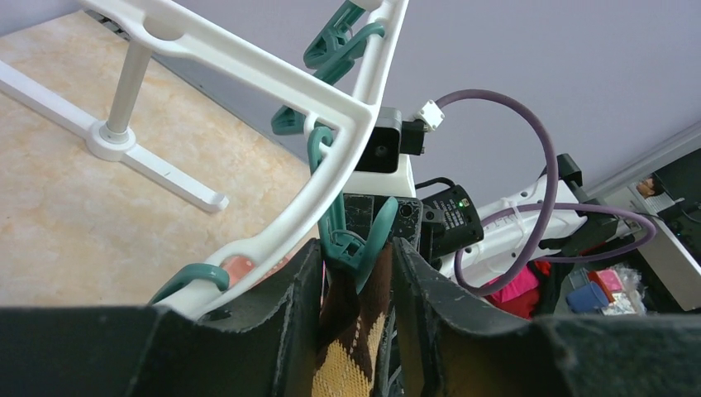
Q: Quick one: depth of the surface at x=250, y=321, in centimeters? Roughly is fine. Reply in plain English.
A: The camera sees the surface at x=250, y=321 at a depth of 7 cm.
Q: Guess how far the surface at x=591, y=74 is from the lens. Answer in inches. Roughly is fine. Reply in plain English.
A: Along the camera's viewing axis, the surface at x=591, y=74 is 25 in out.
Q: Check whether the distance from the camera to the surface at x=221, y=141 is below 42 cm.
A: No.
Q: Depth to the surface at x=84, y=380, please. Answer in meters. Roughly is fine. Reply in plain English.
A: The camera is separated from the surface at x=84, y=380 by 0.03 m.
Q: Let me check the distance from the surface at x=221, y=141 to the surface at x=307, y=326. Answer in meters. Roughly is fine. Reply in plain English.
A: Measured point to point, the surface at x=221, y=141 and the surface at x=307, y=326 are 0.65 m apart.
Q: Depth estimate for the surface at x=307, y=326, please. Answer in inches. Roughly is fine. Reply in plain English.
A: Seen from the camera, the surface at x=307, y=326 lies at a depth of 4 in.
